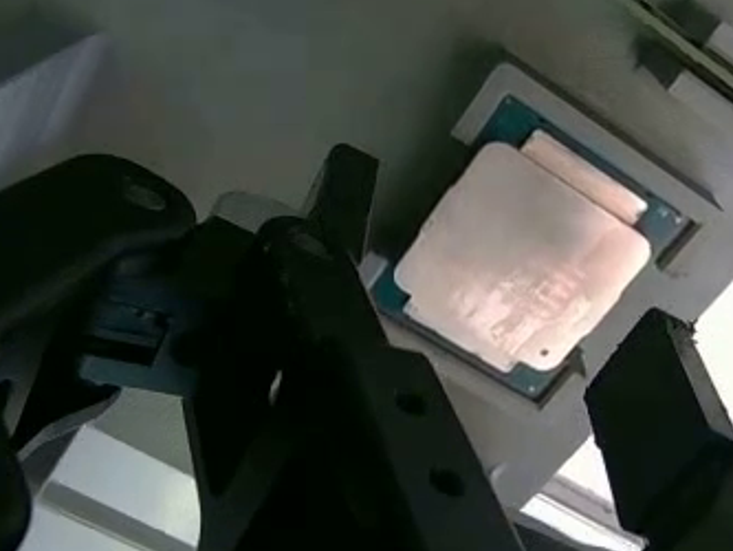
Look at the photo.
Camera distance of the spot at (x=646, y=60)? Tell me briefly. It's 17.2 cm away.
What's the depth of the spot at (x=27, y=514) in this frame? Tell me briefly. About 6.4 cm from the camera.
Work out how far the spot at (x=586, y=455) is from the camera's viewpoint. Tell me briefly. Depth: 22.3 cm.
